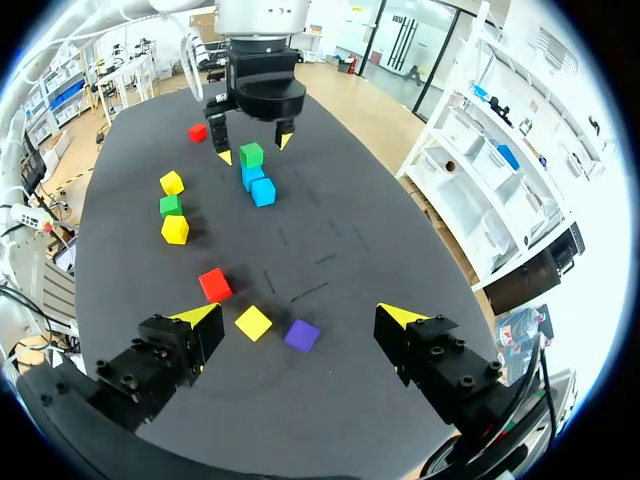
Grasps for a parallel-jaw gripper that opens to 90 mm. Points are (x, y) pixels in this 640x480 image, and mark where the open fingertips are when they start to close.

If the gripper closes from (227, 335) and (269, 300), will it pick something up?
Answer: Yes

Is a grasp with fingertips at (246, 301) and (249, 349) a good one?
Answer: Yes

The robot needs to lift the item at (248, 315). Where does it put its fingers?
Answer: [[239, 310], [271, 340]]

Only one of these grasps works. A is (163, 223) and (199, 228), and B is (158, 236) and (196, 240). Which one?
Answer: B

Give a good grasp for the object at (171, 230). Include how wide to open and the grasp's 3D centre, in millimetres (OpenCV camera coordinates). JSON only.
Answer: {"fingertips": [[159, 234], [197, 233]], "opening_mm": 64, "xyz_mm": [-190, 1, 270]}

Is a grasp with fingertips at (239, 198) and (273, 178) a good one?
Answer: Yes

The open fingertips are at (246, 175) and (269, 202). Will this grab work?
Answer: No

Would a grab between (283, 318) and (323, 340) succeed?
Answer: Yes

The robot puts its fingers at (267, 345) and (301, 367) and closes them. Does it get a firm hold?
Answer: No

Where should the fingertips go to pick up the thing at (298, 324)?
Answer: [[280, 326], [318, 346]]

